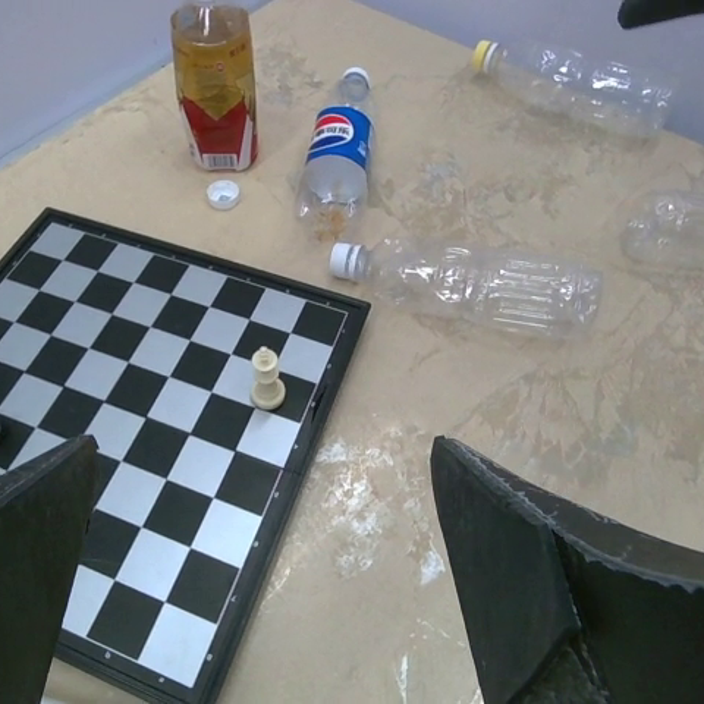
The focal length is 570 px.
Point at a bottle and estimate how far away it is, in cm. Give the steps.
Position in the image: (211, 35)
Edges: (176, 88), (254, 83)
Size in pixels = sqrt((254 - 176)^2 + (88 - 83)^2) = 78 px
Physical size: about 7.0 cm
Depth = focal length * physical size / size in pixels = 570 * 7.0 / 78 = 51.2 cm
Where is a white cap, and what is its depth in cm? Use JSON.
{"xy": [223, 191], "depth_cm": 56.0}
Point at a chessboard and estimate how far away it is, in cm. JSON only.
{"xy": [106, 333], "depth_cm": 45.4}
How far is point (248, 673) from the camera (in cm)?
34.6
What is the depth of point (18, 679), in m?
0.104
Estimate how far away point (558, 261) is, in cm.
43.3
